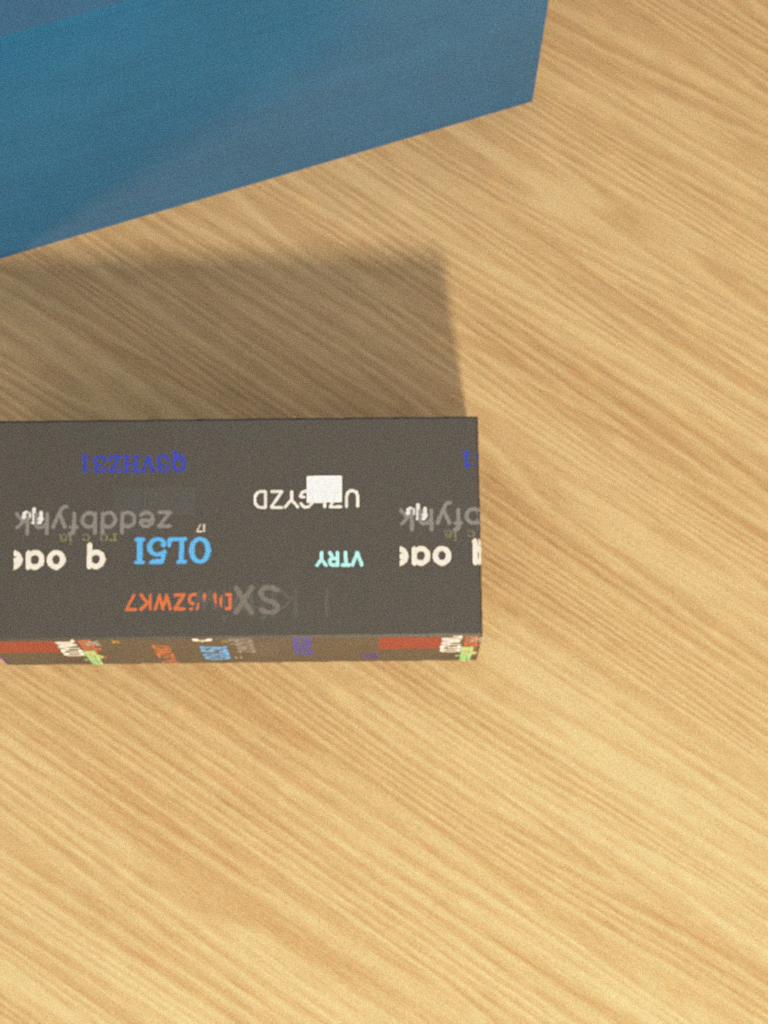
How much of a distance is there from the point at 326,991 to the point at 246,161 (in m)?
0.304

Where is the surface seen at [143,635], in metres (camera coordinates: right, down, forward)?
(-0.082, 0.042, 0.755)

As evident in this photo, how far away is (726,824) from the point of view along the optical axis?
0.790 meters

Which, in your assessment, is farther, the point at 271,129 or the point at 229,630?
the point at 271,129

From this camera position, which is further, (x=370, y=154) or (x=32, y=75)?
(x=370, y=154)

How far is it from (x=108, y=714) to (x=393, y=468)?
0.138m

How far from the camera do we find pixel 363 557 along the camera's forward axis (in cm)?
76.2

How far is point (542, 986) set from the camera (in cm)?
77.6

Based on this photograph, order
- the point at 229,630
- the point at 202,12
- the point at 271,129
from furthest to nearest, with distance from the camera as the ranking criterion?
the point at 271,129 → the point at 229,630 → the point at 202,12

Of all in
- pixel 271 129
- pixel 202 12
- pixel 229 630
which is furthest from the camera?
pixel 271 129

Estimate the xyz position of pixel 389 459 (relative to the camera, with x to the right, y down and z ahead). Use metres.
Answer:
(0.002, -0.018, 0.770)

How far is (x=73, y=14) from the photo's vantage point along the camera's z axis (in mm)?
678

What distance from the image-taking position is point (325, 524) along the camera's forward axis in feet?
2.508

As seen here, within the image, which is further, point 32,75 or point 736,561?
point 736,561

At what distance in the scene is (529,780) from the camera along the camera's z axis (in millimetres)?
793

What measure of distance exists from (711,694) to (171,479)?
209 mm

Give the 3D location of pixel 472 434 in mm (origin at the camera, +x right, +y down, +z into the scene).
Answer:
(31, -27, 772)

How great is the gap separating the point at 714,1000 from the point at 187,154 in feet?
1.163

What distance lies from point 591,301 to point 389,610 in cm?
15.8

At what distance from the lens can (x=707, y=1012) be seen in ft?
2.540

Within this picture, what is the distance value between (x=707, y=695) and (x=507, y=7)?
0.254 metres

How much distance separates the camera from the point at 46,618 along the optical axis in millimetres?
756

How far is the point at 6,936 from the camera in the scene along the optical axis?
0.780 metres
